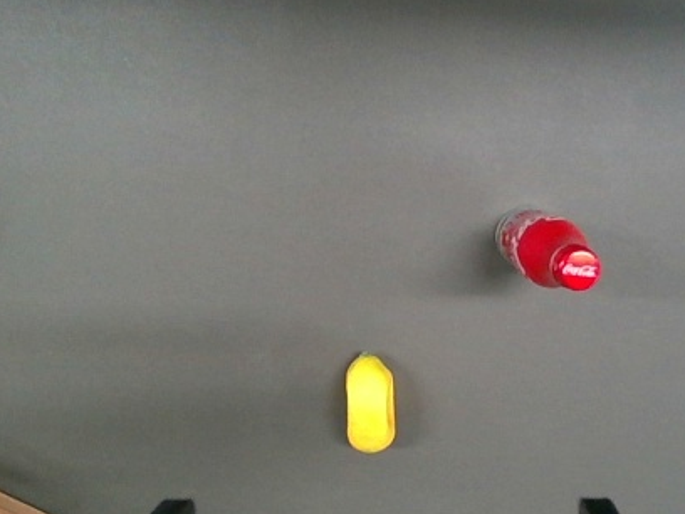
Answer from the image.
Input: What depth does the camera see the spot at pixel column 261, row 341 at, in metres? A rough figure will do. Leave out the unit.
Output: 0.62
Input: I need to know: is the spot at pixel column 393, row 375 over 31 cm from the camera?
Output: yep
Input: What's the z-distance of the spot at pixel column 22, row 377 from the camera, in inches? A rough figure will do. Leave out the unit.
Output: 25
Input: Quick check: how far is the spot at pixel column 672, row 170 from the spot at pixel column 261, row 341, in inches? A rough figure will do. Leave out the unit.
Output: 16
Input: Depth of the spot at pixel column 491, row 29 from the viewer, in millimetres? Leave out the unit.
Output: 565
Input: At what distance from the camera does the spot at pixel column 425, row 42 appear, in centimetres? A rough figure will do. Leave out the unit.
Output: 57
